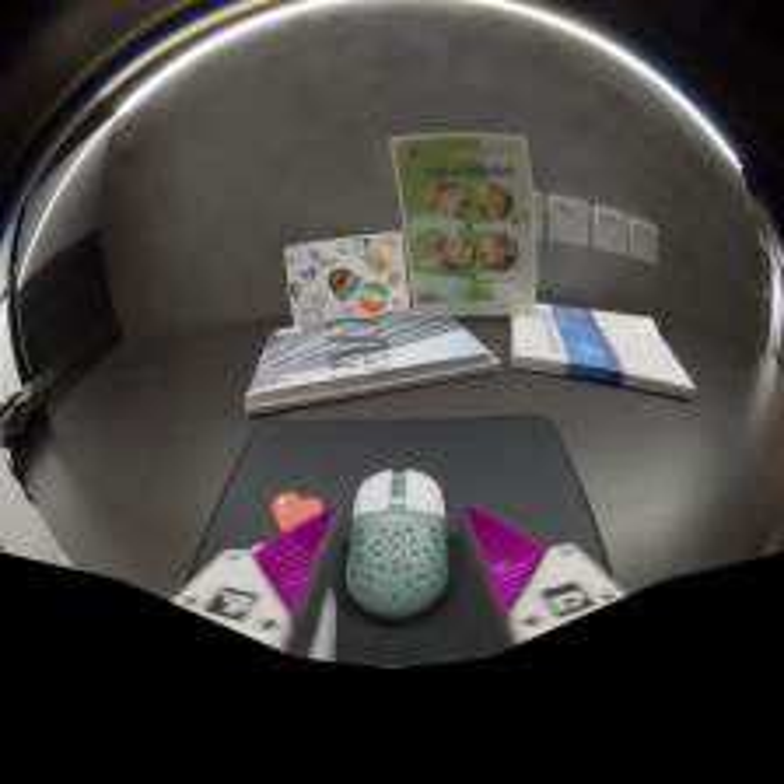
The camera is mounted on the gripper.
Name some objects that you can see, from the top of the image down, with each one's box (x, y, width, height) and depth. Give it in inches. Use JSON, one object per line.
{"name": "green menu sign", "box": [392, 133, 144, 182], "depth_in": 15.6}
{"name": "white wall socket", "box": [550, 196, 38, 49], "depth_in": 16.9}
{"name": "white wall socket", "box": [595, 206, 35, 50], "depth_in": 16.3}
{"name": "white and blue book", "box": [511, 304, 185, 95], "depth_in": 14.6}
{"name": "striped book", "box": [245, 312, 255, 104], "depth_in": 15.3}
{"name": "black mouse pad", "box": [192, 416, 417, 249], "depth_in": 8.8}
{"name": "green computer mouse", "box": [346, 469, 102, 151], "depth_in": 5.4}

